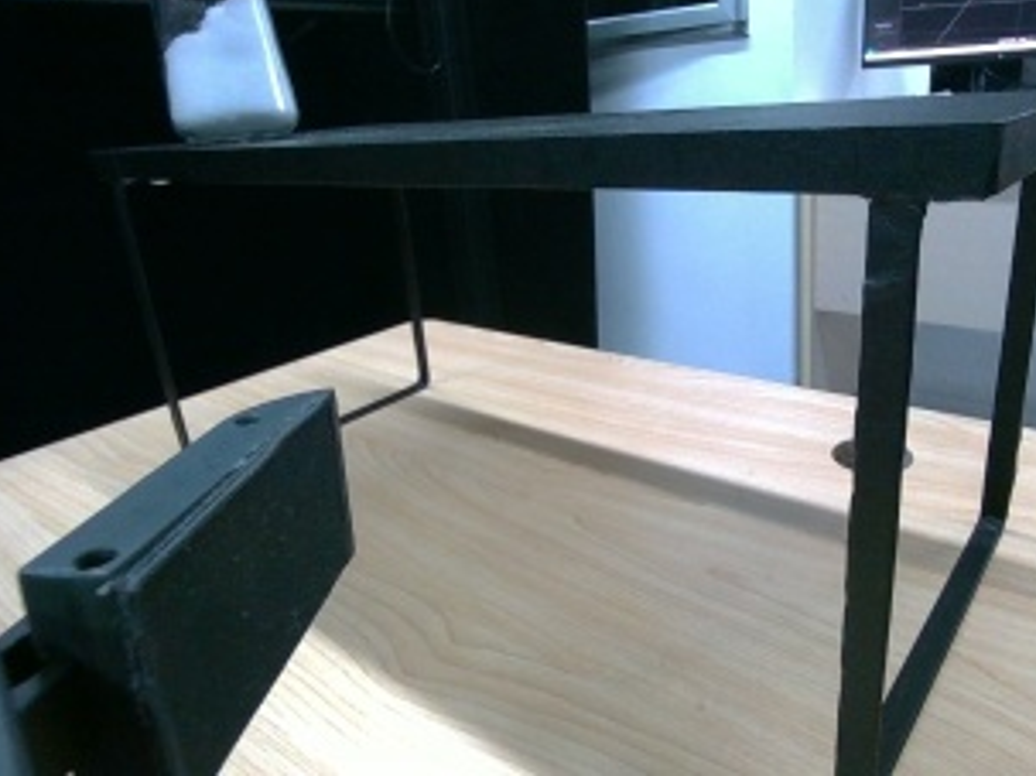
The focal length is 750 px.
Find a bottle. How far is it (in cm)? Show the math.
Location: (227, 83)
Opposite edges: (164, 54), (272, 36)
Apparent span = √((272 − 164)² + (54 − 36)²) = 109 px
Physical span ≈ 4.4 cm
Depth = focal length × physical span / apparent span = 750 × 4.4 / 109 = 30.3 cm
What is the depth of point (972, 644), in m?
0.265
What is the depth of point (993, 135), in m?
0.134
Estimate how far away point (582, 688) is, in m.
0.251
